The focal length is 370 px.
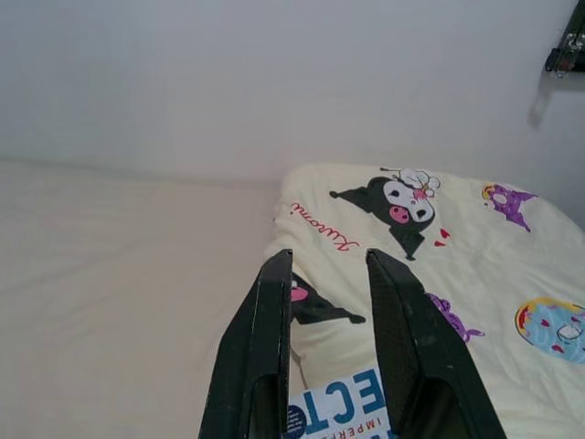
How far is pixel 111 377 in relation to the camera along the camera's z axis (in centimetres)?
49.3

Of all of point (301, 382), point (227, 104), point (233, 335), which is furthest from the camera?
point (227, 104)

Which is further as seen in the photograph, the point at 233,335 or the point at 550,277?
the point at 550,277

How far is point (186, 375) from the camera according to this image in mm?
503

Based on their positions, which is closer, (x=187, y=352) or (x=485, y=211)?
(x=187, y=352)

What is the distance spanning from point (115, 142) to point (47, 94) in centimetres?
17.6

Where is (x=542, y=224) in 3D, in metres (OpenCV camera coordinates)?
(0.517, 0.021, 0.772)

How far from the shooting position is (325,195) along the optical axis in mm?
777

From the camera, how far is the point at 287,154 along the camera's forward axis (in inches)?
35.51

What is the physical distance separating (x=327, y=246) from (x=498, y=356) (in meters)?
0.306

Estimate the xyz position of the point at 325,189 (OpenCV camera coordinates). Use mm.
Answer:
(65, -53, 790)

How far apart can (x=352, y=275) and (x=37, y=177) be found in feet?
2.598

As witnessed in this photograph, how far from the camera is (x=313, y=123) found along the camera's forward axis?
2.830 ft

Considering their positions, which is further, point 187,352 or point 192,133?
point 192,133

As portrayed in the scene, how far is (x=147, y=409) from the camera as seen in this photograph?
0.461m

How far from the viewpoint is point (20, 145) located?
923 millimetres

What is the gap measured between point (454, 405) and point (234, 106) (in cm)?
85.2

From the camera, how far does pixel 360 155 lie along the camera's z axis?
895mm

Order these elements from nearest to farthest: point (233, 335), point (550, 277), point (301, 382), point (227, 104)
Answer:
point (233, 335) < point (301, 382) < point (550, 277) < point (227, 104)

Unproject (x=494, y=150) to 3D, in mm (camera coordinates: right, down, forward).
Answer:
(473, -152, 878)

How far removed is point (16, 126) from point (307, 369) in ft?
2.989

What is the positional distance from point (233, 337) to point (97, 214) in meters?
0.843

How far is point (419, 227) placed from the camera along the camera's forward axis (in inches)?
29.11
